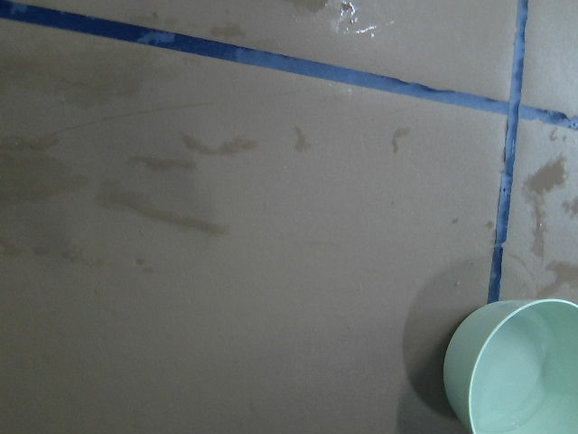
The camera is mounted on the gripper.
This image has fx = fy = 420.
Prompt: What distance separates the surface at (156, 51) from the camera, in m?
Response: 0.251 m.

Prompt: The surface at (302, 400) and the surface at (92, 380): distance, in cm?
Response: 13.3 cm.

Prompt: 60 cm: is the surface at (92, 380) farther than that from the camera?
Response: No.

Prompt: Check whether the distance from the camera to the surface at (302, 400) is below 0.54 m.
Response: Yes.

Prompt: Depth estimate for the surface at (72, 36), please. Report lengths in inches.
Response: 9.4 in.

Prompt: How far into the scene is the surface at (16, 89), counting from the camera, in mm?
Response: 233 mm.

